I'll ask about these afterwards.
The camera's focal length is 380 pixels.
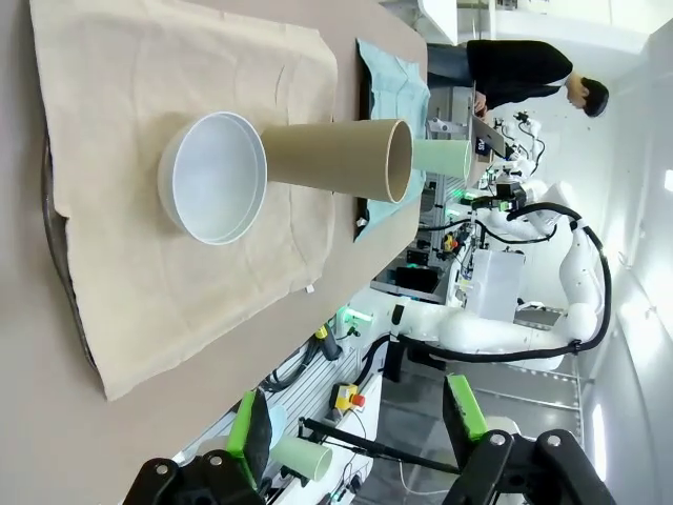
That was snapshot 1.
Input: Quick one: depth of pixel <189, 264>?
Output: Around 0.367 metres.
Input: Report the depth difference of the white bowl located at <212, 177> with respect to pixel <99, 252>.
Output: Around 0.091 metres.
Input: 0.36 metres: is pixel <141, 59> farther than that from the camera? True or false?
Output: False.
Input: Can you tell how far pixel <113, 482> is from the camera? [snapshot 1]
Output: Around 0.312 metres.
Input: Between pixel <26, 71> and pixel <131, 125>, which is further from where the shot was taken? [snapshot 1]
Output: Pixel <131, 125>.
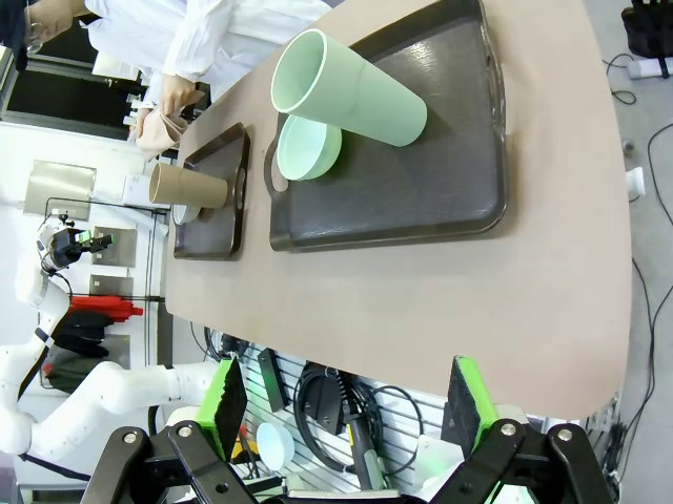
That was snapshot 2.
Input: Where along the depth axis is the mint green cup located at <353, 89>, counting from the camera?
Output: Around 0.325 metres.
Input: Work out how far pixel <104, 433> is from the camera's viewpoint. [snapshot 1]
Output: Around 0.302 metres.
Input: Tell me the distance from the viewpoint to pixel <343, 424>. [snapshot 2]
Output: Around 0.687 metres.
